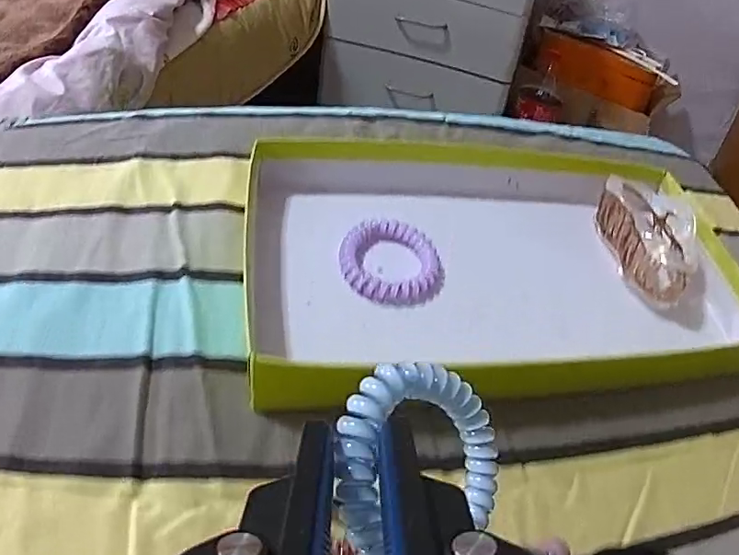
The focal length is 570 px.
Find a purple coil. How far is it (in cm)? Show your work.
Position in the image: (373, 232)
Edge pixels: (339, 262), (440, 262)
Size in the image = 440 - 339 = 101 px
Real size ≈ 5.1 cm
Depth = focal length * real size / size in the image = 570 * 5.1 / 101 = 28.8 cm
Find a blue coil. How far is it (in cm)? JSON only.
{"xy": [389, 386], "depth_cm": 13.0}
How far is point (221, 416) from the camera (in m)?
0.218
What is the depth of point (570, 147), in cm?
40.2
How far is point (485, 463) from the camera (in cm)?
13.6
